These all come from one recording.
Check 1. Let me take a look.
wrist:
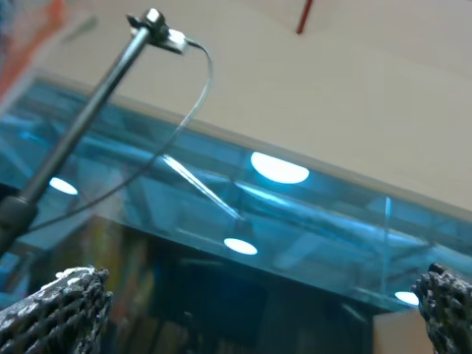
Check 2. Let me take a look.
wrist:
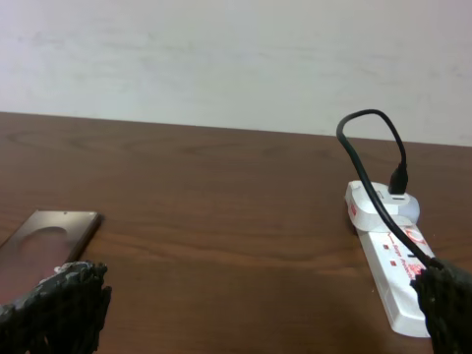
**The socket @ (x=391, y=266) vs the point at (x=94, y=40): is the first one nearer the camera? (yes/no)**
Yes.

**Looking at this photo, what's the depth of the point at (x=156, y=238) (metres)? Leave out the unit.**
0.36

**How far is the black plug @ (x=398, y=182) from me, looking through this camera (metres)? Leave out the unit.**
0.32

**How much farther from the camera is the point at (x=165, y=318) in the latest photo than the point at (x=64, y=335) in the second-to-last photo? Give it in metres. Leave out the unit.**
0.19

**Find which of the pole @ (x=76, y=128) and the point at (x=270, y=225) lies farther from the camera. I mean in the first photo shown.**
point at (x=270, y=225)

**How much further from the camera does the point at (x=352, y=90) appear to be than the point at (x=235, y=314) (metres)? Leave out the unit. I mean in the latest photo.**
0.28

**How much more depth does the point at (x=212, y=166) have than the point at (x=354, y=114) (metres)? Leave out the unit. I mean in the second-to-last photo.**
0.77

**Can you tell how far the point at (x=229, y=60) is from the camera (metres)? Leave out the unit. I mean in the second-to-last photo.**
1.28

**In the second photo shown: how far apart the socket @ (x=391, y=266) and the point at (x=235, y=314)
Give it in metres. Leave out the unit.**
0.15

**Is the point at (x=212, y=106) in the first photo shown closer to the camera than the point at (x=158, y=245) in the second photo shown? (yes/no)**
No.

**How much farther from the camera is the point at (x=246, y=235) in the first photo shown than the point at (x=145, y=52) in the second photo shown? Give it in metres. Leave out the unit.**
1.58

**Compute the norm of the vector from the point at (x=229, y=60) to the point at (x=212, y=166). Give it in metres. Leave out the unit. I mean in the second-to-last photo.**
0.86

